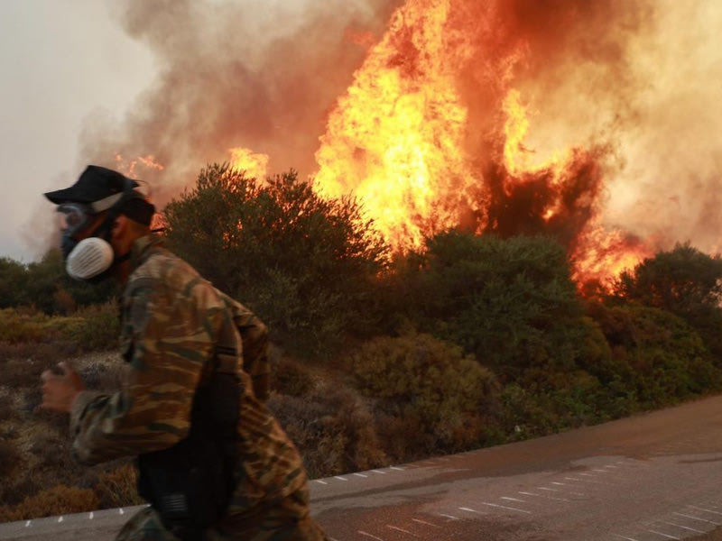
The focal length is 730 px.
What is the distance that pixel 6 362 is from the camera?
12.4m

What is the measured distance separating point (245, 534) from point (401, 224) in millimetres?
21821

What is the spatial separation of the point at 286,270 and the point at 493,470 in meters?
7.47

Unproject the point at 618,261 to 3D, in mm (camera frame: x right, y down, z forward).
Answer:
(11259, -414, 31910)

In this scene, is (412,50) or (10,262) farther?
(412,50)

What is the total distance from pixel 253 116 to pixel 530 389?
21808 millimetres

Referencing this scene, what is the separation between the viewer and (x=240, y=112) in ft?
110

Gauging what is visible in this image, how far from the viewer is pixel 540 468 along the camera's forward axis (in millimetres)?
9330

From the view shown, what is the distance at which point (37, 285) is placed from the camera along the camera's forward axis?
20444 millimetres

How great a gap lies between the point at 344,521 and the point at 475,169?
21.5 m

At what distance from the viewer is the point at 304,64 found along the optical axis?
108 feet

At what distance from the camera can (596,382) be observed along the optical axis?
55.7ft

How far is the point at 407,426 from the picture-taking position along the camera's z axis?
1240 cm

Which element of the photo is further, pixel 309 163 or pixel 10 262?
pixel 309 163

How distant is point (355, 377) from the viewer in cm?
1404

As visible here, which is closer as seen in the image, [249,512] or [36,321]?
[249,512]

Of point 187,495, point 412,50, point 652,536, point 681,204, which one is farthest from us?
point 681,204

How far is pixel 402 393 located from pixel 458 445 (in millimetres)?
1615

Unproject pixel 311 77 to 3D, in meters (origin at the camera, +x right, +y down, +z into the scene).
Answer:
(-2.19, -8.59, 32.60)

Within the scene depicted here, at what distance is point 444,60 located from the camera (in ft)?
87.9

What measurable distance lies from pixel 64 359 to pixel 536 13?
24.1 m

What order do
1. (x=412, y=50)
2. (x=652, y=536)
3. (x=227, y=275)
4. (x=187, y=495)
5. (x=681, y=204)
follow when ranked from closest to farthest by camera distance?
(x=187, y=495) < (x=652, y=536) < (x=227, y=275) < (x=412, y=50) < (x=681, y=204)

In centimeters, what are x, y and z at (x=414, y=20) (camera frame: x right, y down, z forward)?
(201, -938, 2737)
